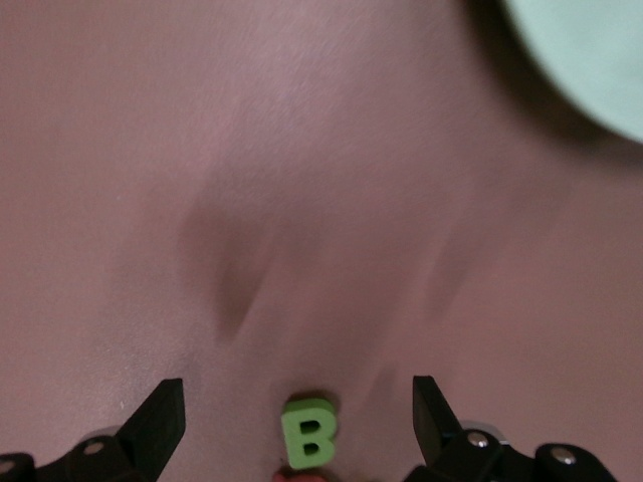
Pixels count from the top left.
Q1. Left/right offset of the mint plate near [582, 50] with respect to the end effector, in inches? Return JSON. Count right as positive.
A1. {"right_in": 5}

Q2. Looking through the gripper camera, what's the vertical distance between the gripper's aim line and the mint plate near [582, 50], in inches? Return JSON. Use signs: + is up.
A2. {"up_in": 6}

Q3. Is the mint plate near [582, 50] still farther away than 1 inch along the line the tool tip is pointing? Return JSON.
A3. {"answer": false}

